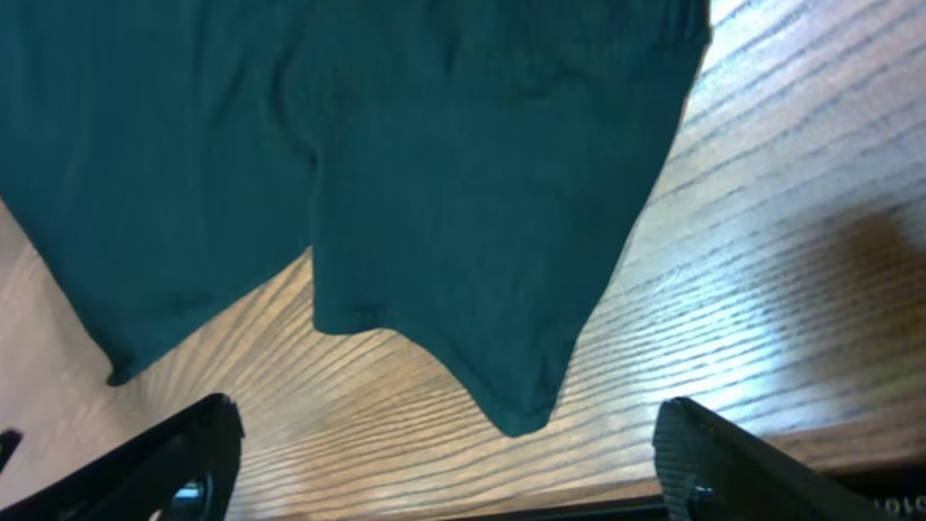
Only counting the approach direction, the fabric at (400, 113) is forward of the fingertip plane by 16.5 centimetres.
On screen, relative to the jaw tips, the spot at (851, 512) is lower.
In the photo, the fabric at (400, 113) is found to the left of the gripper.
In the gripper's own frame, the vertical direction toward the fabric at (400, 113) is up.
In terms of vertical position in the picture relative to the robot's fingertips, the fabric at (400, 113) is further up.
